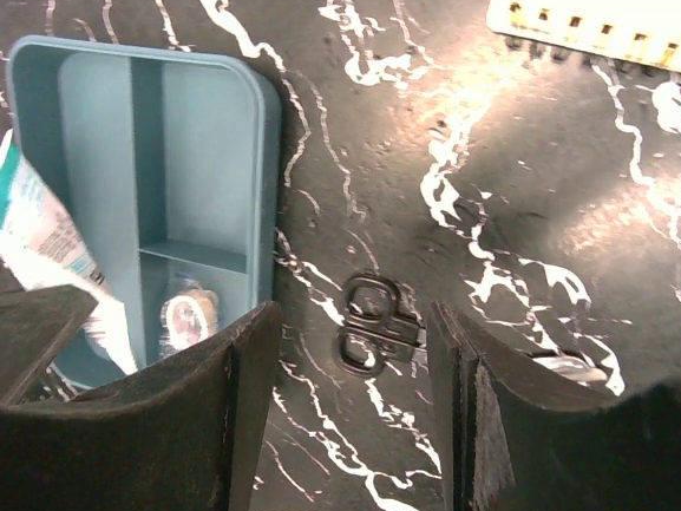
Distance from the fingertips to the yellow spiral notebook seen at column 627, row 18: 156 millimeters.
